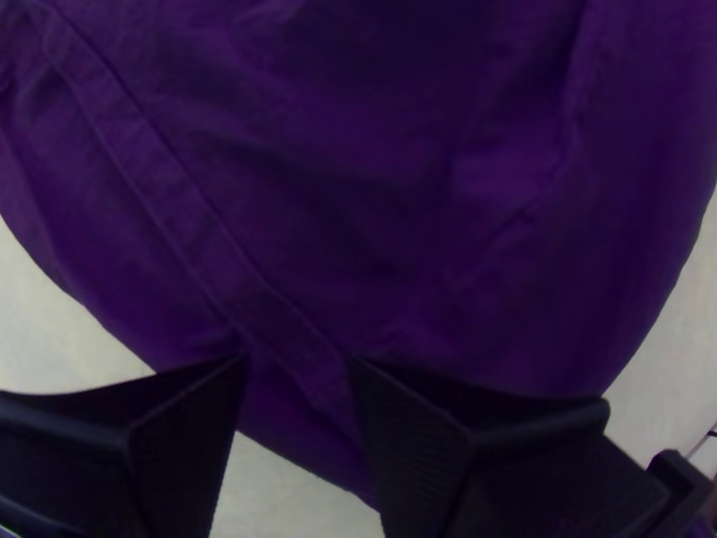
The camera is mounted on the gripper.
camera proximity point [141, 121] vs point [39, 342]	point [141, 121]
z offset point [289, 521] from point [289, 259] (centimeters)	3.7
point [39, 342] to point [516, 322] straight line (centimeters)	23.3
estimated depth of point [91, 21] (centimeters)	8.7
